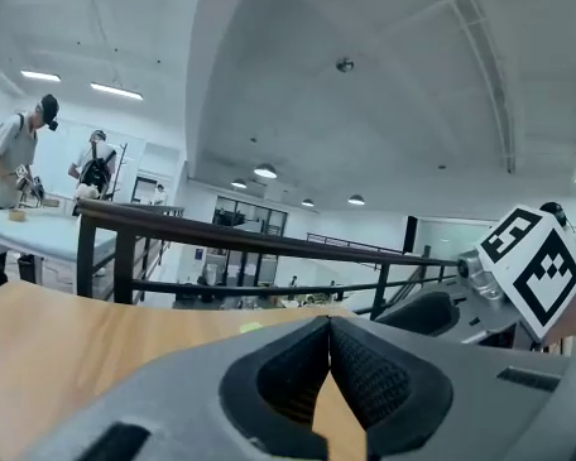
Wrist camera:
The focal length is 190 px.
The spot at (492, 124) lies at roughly 193 centimeters from the camera.
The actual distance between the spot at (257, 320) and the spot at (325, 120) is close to 415 centimeters.
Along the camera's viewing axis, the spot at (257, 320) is 60 centimeters out.
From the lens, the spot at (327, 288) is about 101 centimeters away.
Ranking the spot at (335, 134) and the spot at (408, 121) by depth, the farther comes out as the spot at (335, 134).
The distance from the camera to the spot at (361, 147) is 430 centimeters.
